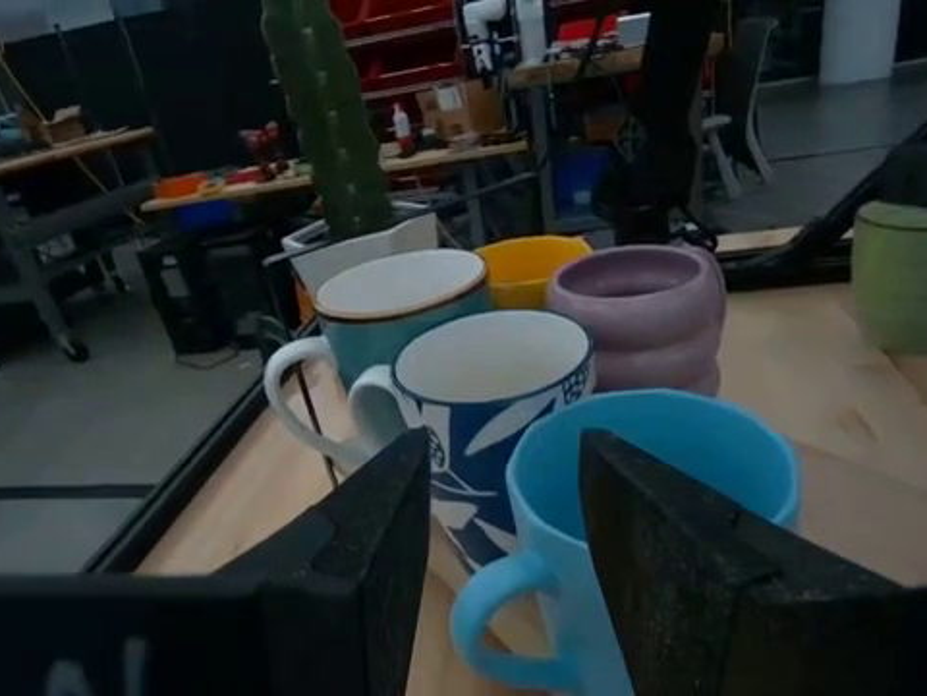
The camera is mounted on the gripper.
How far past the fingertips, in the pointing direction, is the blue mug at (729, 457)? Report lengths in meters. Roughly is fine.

0.08

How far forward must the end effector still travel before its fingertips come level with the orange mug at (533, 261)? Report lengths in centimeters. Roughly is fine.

28

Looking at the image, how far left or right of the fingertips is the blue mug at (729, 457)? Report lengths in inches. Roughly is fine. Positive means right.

+3

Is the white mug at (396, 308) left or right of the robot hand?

left

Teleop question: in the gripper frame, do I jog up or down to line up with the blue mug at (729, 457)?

down

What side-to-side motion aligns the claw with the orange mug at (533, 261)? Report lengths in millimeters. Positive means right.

+35

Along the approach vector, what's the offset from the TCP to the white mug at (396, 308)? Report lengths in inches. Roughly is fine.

7

